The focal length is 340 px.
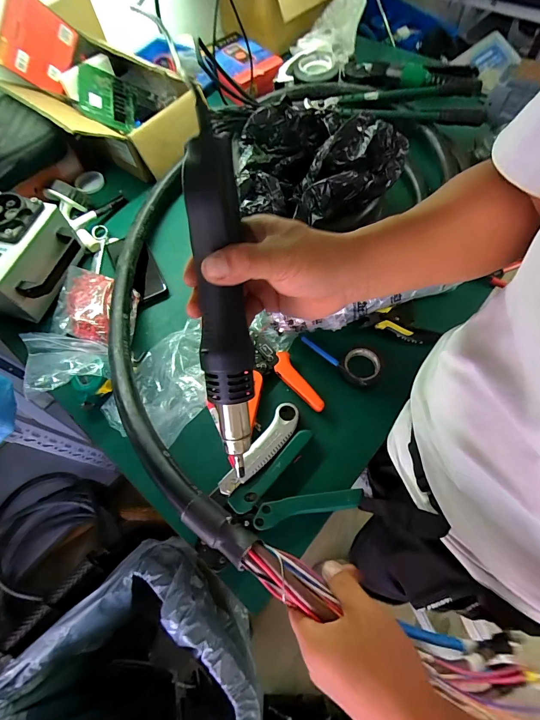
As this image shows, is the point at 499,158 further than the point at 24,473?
No

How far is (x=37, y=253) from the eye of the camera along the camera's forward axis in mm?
557

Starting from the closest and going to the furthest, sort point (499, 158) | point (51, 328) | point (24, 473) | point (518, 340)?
1. point (518, 340)
2. point (499, 158)
3. point (51, 328)
4. point (24, 473)

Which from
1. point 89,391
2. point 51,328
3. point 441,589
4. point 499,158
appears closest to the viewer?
point 499,158

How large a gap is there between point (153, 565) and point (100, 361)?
1.509ft

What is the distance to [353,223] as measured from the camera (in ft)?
1.993

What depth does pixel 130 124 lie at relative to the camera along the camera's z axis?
0.695 m

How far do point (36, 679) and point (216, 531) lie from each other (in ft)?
2.211

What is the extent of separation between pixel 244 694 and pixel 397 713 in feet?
1.797

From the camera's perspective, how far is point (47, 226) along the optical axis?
1.838 feet

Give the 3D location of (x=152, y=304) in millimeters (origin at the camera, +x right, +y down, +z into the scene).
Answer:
(-210, -98, 609)

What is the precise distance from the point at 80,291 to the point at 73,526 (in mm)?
890

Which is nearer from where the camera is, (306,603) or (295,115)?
(306,603)

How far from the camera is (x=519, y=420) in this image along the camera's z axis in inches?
9.31

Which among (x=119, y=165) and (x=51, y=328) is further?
(x=119, y=165)

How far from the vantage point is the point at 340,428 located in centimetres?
50.4

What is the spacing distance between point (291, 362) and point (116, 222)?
460 mm

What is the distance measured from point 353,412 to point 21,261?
1.859 ft

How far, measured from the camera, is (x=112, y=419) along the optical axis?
51.0cm

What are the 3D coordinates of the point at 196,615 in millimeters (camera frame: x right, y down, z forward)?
(-141, 490, 657)

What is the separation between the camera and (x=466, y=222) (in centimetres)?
27.9

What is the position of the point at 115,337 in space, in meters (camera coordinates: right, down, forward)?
(-0.226, -0.033, 0.501)

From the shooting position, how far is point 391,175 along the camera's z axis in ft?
1.839
